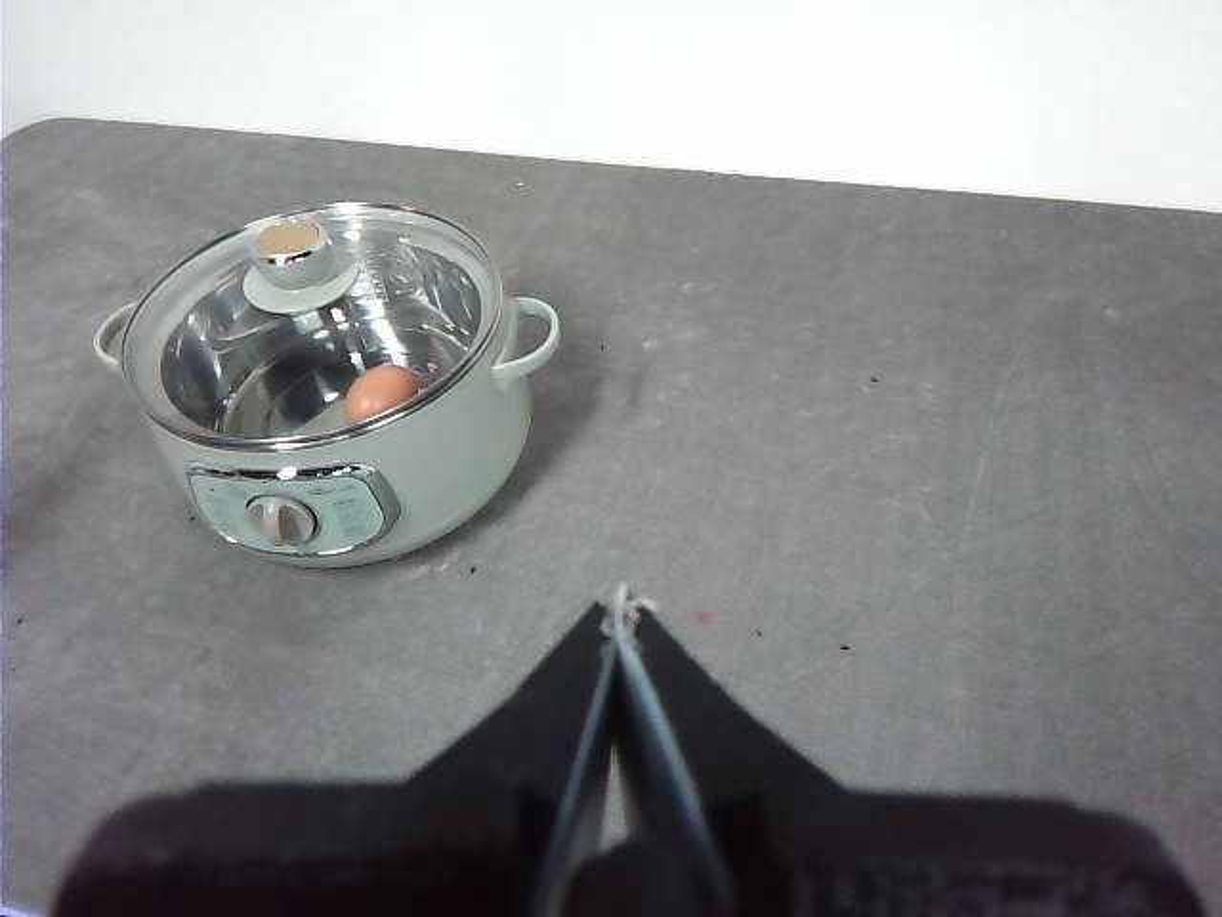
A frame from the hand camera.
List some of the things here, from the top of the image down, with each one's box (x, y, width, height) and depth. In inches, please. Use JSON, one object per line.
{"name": "glass lid", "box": [122, 203, 378, 246], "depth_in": 23.9}
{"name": "light green electric pot", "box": [94, 203, 465, 364], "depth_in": 23.4}
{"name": "brown egg", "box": [344, 363, 74, 59], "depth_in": 23.2}

